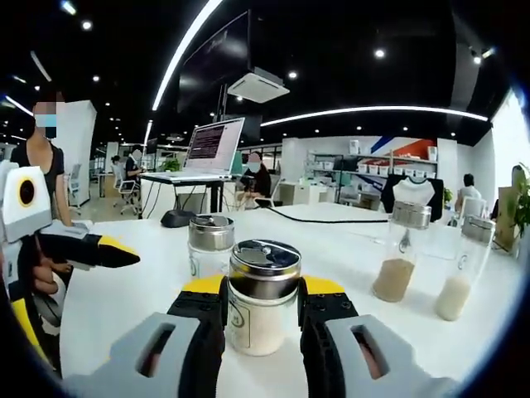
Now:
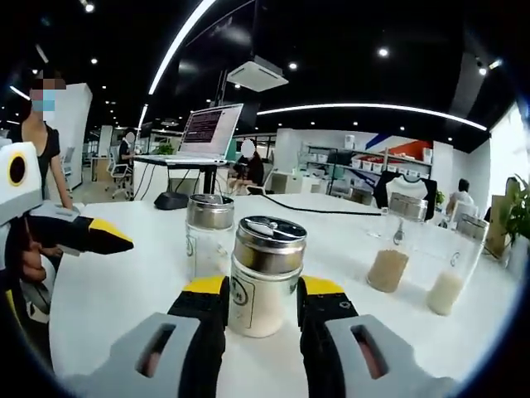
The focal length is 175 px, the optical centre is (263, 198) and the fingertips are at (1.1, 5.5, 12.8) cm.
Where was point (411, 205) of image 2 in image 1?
[414, 213]
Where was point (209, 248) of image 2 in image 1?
[212, 267]
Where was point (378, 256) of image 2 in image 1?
[384, 266]
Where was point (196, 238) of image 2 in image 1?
[199, 259]
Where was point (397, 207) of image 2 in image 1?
[400, 216]
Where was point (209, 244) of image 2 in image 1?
[211, 263]
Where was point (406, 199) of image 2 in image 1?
[408, 208]
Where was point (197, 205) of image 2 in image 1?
[197, 228]
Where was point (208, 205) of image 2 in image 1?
[208, 228]
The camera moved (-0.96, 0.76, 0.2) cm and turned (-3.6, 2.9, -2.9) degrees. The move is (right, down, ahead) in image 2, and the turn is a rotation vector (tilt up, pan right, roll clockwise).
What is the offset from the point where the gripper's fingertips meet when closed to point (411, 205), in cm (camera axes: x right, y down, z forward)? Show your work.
Same point in image 1: (414, 213)
Lens distortion: noticeable, but triangulation still works here
Corrected for the turn = (414, 213) rotated by (3.6, -2.9, 2.9) degrees = (398, 209)
Parallax in x = 398 - 411 = -13 px
Pixels from centre = 398 - 263 = 135 px
Depth = (focal length · move right - pixels from centre · move ahead) / parallax = (175 · (-0.96) - 135 · 0.2) / (-13) = (-168 - 27) / (-13) = -195 / (-13) = 15.0 cm
Right of the camera ≈ 17.4 cm
Down from the camera ≈ 0.8 cm
From the fingertips = (right, down, depth) - fingertips = (17.4, 0.8, 15.0) - (1.1, 5.5, 12.8) = (16.3, -4.7, 2.2) cm
Would the fingertips close on that exact spot? no
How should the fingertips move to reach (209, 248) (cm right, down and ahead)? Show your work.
Same point in image 1: (212, 267)
Lens distortion: small
Corrected for the turn = (212, 267) rotated by (3.6, -2.9, 2.9) degrees = (200, 253)
Parallax in x = 200 - 209 = -9 px, too small to triangulate
Depth ≈ 14.2 cm
Right of the camera ≈ -4.6 cm
Down from the camera ≈ 4.3 cm
From the fingertips = (right, down, depth) - fingertips = (-4.6, 4.3, 14.2) - (1.1, 5.5, 12.8) = (-5.7, -1.2, 1.4) cm
Would the fingertips close on that exact spot? no
